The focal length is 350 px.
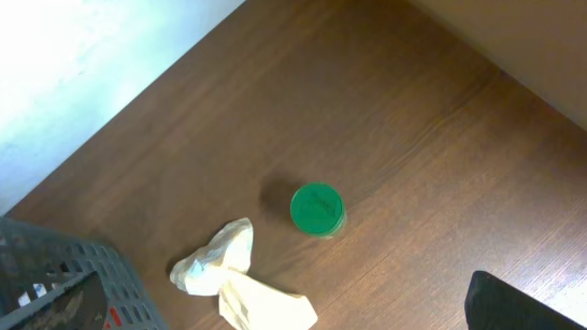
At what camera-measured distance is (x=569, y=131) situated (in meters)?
0.476

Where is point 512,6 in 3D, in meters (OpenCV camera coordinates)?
(0.272, -0.197, 0.431)

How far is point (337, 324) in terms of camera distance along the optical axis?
472 millimetres

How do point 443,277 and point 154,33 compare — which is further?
point 154,33

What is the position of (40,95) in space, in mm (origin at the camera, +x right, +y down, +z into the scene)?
(-380, -105, 513)

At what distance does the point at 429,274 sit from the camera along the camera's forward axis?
0.466 metres

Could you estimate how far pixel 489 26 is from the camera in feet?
1.585

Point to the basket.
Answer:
(56, 282)

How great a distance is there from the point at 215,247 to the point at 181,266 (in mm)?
60

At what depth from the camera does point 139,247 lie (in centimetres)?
56.2

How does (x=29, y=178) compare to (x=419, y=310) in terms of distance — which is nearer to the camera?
(x=419, y=310)

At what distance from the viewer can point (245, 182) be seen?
0.554 m

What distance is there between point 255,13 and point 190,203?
36.4 centimetres

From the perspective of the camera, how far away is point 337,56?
58.0 cm

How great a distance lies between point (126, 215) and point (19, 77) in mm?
253

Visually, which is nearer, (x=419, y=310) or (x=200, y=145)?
(x=419, y=310)

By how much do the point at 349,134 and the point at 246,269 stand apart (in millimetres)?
251

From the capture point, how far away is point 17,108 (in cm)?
50.6
